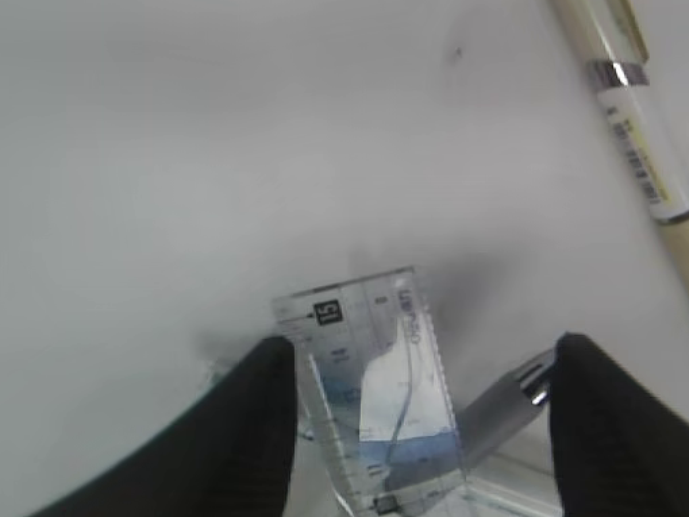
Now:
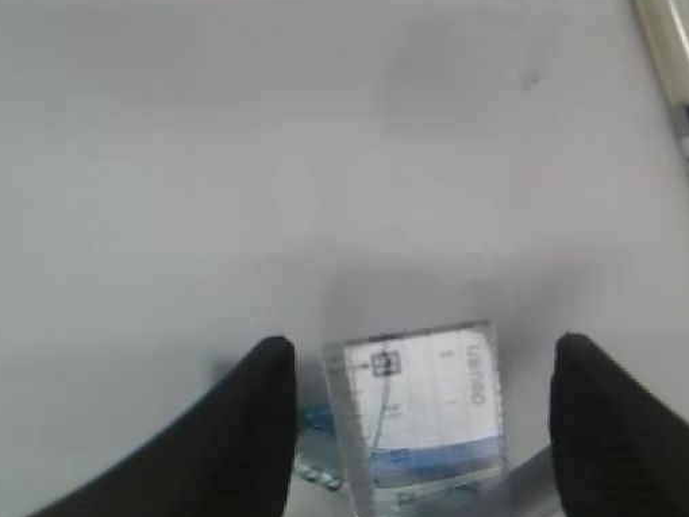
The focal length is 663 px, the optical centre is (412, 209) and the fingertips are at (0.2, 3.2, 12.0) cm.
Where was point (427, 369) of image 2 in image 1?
[365, 314]
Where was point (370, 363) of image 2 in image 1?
[315, 313]
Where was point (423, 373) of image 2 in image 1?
[362, 318]
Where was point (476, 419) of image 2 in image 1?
[414, 356]
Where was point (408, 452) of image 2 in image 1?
[359, 392]
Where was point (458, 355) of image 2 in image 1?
[391, 300]
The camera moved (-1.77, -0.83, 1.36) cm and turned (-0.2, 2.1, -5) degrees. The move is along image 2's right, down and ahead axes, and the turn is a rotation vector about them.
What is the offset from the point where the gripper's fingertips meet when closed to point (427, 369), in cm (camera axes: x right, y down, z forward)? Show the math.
Match in image 1: (365, 314)
Lens distortion: small
Corrected for the turn = (365, 314) rotated by (0.2, -2.1, 5) degrees = (332, 306)
Shift in x = 332 - 427 = -95 px
Pixels from centre = 332 - 412 = -80 px
Depth = (focal length * move right - pixels from centre * move ahead) / shift = (663 * (-1.77) - (-80) * 1.36) / (-95) = (-1173.51 - (-108.8)) / (-95) = -1064.71 / (-95) = 11.2 cm
Right of the camera = (x - centre x) * depth / focal length = (427 - 412) * 11.2 / 663 = 0.3 cm
Down from the camera = (y - centre y) * depth / focal length = (369 - 209) * 11.2 / 663 = 2.7 cm
From the fingertips = (right, down, depth) - fingertips = (0.3, 2.7, 11.2) - (0.2, 3.2, 12.0) = (0.1, -0.5, -0.8) cm
Between the fingers? yes
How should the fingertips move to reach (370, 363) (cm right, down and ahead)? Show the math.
Match in image 1: (315, 313)
Lens distortion: small
Corrected for the turn = (315, 313) rotated by (0.2, -2.1, 5) degrees = (281, 301)
Shift in x = 281 - 370 = -89 px
Pixels from centre = 281 - 412 = -131 px
Depth = (focal length * move right - pixels from centre * move ahead) / shift = (663 * (-1.77) - (-131) * 1.36) / (-89) = (-1173.51 - (-178.16)) / (-89) = -995.35 / (-89) = 11.2 cm
Right of the camera = (x - centre x) * depth / focal length = (370 - 412) * 11.2 / 663 = -0.7 cm
Down from the camera = (y - centre y) * depth / focal length = (363 - 209) * 11.2 / 663 = 2.6 cm
From the fingertips = (right, down, depth) - fingertips = (-0.7, 2.6, 11.2) - (0.2, 3.2, 12.0) = (-0.9, -0.6, -0.8) cm
Between the fingers? yes
